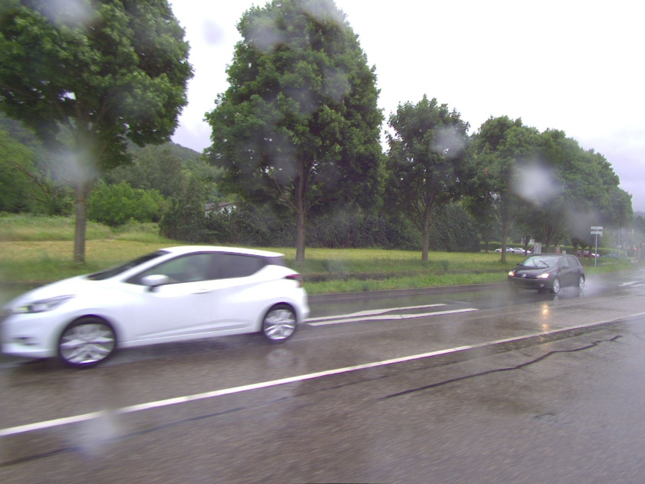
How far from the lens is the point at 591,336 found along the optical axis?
725cm

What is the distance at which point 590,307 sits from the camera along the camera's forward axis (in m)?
10.9

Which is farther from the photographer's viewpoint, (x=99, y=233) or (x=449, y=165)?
(x=99, y=233)

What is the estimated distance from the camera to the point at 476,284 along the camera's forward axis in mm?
16475

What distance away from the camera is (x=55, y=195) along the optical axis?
4928 cm

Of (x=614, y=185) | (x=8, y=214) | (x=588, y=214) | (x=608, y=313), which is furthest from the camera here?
(x=8, y=214)

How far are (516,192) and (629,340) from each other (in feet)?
76.6

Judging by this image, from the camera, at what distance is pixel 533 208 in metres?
32.1

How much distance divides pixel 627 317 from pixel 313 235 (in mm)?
47406

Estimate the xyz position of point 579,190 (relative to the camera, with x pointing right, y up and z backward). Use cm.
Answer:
(2160, 413, -3243)

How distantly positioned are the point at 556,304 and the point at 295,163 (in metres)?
13.7

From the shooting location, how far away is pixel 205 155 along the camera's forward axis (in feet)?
64.4

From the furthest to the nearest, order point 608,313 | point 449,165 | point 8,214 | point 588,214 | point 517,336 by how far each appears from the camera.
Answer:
point 8,214 → point 588,214 → point 449,165 → point 608,313 → point 517,336

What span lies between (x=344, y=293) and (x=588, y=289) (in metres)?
14.3

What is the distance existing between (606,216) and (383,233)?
108 feet

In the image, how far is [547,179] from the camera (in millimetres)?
27896

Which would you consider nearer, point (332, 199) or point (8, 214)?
point (332, 199)

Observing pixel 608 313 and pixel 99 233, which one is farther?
pixel 99 233

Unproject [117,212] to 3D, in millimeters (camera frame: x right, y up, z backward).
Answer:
(-28750, 3976, -57356)

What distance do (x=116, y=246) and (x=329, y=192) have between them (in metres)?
16.3

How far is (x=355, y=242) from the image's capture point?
2416 inches

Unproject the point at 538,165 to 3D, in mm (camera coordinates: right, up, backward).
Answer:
(15675, 5307, -28122)

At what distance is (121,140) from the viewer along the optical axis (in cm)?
1567
